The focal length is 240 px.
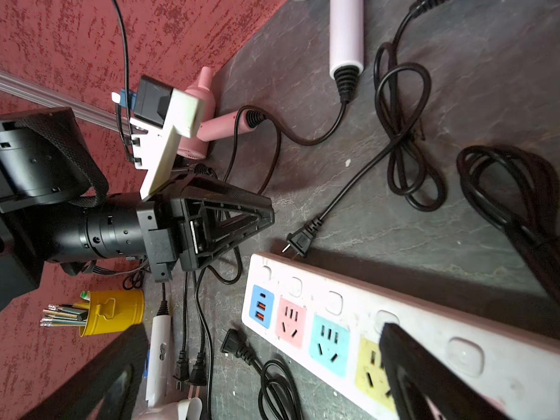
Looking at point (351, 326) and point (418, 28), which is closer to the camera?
point (351, 326)

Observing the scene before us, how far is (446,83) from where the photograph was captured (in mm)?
197

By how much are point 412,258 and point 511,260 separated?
0.177ft

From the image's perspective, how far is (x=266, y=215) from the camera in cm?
21.2

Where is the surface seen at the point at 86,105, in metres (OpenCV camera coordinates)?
(-0.564, -0.284, 0.639)

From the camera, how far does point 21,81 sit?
21.32 inches

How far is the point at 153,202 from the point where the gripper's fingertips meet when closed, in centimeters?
12.5

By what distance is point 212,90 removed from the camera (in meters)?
0.497

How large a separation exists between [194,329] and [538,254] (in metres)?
0.420

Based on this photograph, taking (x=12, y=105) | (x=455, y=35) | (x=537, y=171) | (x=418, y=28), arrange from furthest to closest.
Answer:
(x=12, y=105)
(x=418, y=28)
(x=455, y=35)
(x=537, y=171)

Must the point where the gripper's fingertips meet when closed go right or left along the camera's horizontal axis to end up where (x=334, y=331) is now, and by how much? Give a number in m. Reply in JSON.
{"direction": "right", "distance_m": 0.050}

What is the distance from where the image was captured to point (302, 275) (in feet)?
0.740

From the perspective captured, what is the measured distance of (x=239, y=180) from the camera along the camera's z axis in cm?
37.5

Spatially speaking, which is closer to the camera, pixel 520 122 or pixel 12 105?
pixel 520 122

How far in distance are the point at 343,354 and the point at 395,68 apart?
0.746 feet

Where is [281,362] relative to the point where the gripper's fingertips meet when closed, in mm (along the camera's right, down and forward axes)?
(7, 108, 167)

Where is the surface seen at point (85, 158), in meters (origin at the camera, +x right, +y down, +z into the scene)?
(-0.157, -0.039, 0.178)

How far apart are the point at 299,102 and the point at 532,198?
0.239m

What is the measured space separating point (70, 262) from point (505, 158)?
0.348 metres

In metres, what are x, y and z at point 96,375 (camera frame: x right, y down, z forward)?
(-0.055, 0.046, 0.067)

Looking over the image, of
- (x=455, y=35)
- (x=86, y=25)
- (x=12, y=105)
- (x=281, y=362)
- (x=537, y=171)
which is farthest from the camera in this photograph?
(x=12, y=105)

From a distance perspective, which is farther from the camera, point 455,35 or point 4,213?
point 455,35

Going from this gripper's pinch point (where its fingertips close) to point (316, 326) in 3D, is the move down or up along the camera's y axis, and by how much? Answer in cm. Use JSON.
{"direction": "down", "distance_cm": 4.4}

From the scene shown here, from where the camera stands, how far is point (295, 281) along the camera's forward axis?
0.230 metres

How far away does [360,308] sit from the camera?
0.606 ft

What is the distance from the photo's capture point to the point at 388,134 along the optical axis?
21.6cm

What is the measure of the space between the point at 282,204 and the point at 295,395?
0.190m
